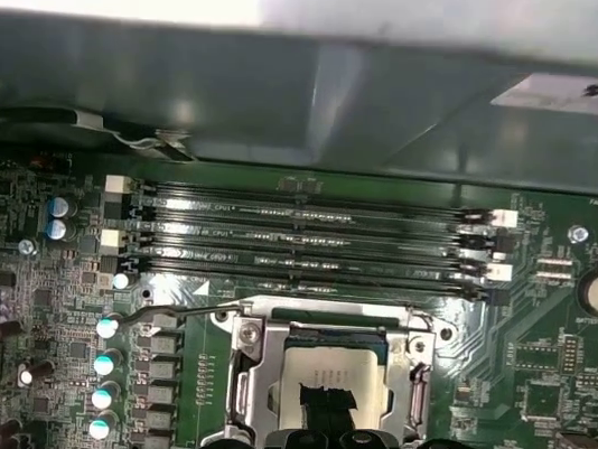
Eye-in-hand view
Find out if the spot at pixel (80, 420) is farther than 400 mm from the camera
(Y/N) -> N
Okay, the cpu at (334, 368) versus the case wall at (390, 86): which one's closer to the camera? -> case wall
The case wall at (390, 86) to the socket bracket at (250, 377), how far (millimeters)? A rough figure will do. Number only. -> 136
